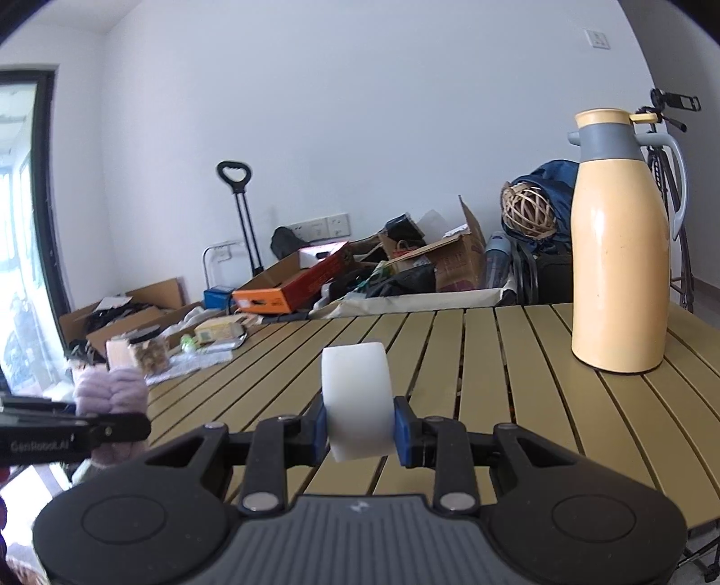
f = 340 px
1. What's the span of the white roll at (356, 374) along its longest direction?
approx. 4.8cm
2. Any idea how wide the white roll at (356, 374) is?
approx. 2.6cm
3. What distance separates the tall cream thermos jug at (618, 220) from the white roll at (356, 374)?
approx. 34.0cm
